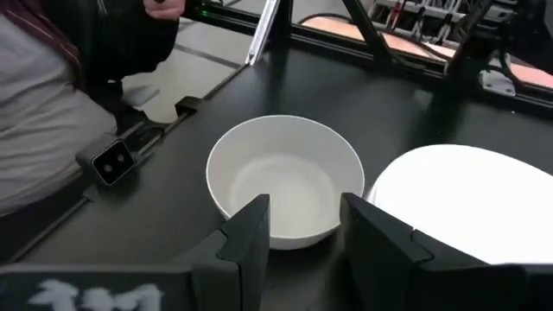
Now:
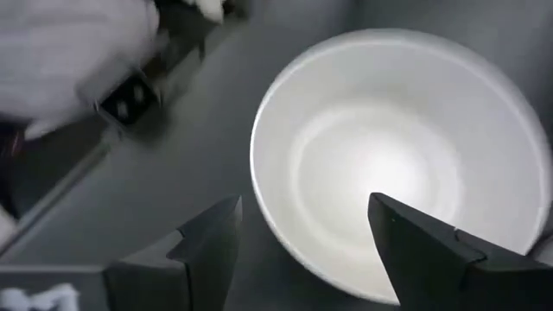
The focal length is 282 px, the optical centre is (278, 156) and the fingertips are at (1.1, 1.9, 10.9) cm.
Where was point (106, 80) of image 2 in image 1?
[99, 146]
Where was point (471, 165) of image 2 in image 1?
[337, 183]
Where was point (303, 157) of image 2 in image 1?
[240, 191]
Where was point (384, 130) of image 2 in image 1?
[289, 170]
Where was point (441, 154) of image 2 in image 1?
[321, 180]
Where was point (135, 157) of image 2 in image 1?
[112, 205]
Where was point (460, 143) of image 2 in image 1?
[331, 173]
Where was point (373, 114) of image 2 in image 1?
[282, 161]
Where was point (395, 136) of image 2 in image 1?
[296, 173]
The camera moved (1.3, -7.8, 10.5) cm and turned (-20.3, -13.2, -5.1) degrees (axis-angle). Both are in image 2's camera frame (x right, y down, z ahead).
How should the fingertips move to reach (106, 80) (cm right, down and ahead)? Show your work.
Same point in image 1: (99, 146)
Lens distortion: small
Without the rotation = (99, 146) rotated by (20.3, 13.2, 5.1) degrees = (175, 34)
Disparity in x = 175 - 106 = 69 px
Pixels from centre = 175 - 278 = -103 px
Depth = (focal length · move right - pixels from centre · move ahead) / disparity = (282 · 1.3 - (-103) · 10.5) / 69 = (366.6 - (-1081.5)) / 69 = 1448.1 / 69 = 21.0 cm
Right of the camera = (x - centre x) · depth / focal length = (106 - 278) · 21.0 / 282 = -12.8 cm
Down from the camera = (y - centre y) · depth / focal length = (80 - 156) · 21.0 / 282 = -5.7 cm
From the fingertips = (right, down, depth) - fingertips = (-12.8, -5.7, 21.0) - (1.1, 1.9, 10.9) = (-13.9, -7.6, 10.1) cm
Between the fingers? no
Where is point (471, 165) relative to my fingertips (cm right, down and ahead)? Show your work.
Same point in image 1: (337, 183)
Lens distortion: small
Without the rotation = (337, 183) rotated by (20.3, 13.2, 5.1) degrees = (415, 88)
Disparity in y = 88 - 165 = -77 px
Pixels from centre = 88 - 156 = -68 px
Depth = (focal length · move down - pixels from centre · move ahead) / disparity = (282 · (-7.8) - (-68) · 10.5) / (-77) = (-2199.6 - (-714)) / (-77) = -1485.6 / (-77) = 19.3 cm
Right of the camera ≈ 13.4 cm
Down from the camera ≈ 0.6 cm
From the fingertips = (right, down, depth) - fingertips = (13.4, 0.6, 19.3) - (1.1, 1.9, 10.9) = (12.3, -1.3, 8.4) cm
Between the fingers? no
